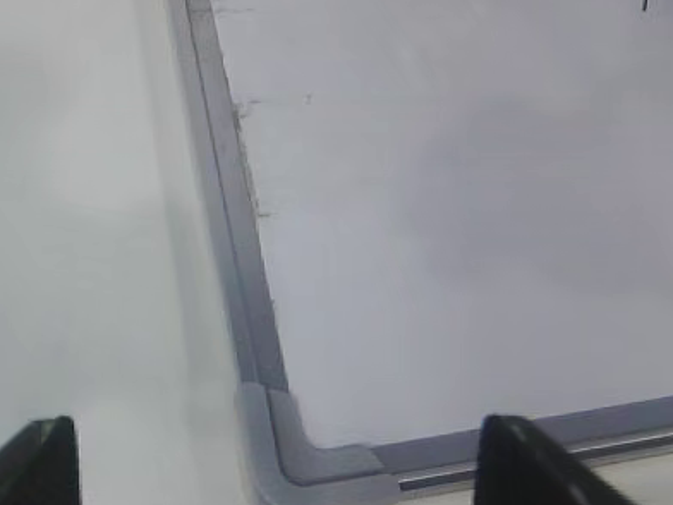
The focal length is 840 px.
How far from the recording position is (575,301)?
0.301 meters

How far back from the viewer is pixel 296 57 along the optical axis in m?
0.335

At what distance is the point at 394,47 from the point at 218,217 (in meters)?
0.105

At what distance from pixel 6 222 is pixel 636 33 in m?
0.261

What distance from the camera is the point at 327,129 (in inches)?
12.67

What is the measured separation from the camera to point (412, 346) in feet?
0.938

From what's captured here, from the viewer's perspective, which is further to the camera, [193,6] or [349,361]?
[193,6]

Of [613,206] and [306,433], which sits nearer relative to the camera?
[306,433]

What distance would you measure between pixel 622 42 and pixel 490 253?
11.7 cm

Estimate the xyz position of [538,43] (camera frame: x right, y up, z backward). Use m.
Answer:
(0.081, 0.084, -0.352)

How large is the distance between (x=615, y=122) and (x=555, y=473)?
26.3 cm

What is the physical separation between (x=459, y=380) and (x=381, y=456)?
3.9cm

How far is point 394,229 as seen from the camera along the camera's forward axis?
306mm

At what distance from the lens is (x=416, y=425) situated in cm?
27.3

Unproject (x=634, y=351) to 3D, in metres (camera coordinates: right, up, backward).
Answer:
(0.099, -0.033, -0.295)

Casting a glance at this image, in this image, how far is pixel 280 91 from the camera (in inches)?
12.87

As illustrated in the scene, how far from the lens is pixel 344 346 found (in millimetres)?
282

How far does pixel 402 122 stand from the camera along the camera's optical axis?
0.327m

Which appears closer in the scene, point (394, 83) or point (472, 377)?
point (472, 377)

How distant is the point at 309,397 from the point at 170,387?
0.151ft

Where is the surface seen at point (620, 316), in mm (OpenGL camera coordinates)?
(97, -22, -301)
